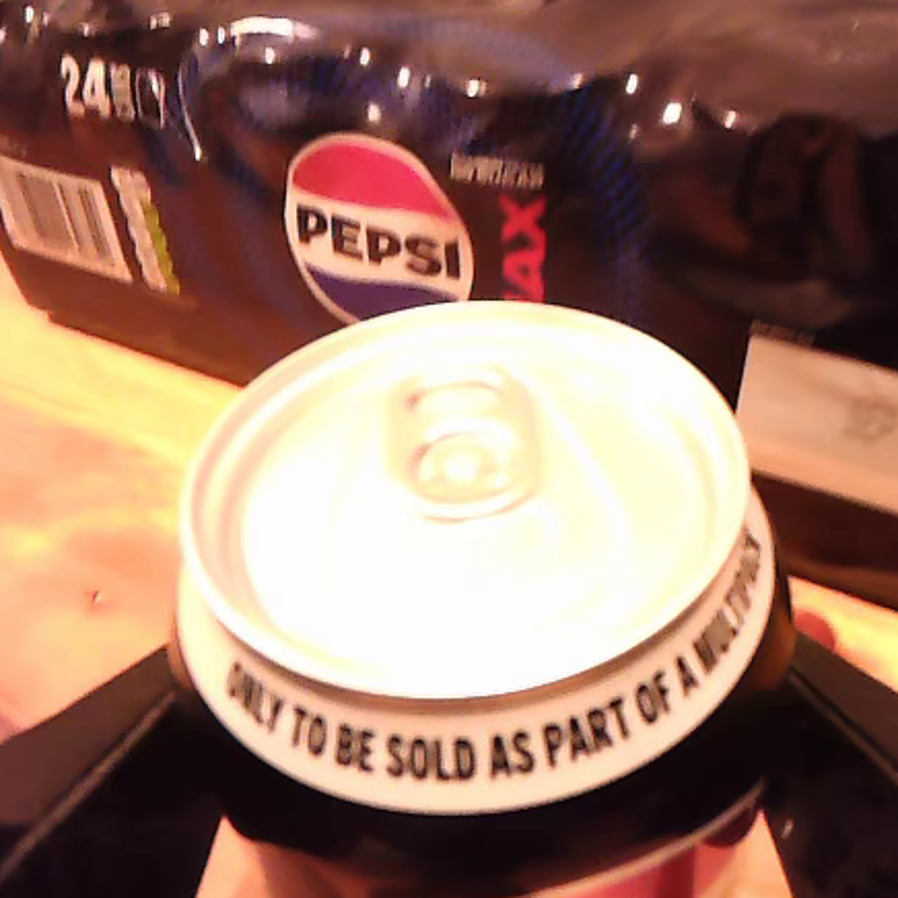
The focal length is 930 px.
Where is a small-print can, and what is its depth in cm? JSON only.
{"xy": [485, 651], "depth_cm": 6.9}
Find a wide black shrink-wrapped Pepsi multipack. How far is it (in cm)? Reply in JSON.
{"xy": [822, 159], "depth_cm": 17.4}
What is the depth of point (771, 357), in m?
0.202
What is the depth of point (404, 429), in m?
0.088
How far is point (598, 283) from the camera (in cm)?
21.4
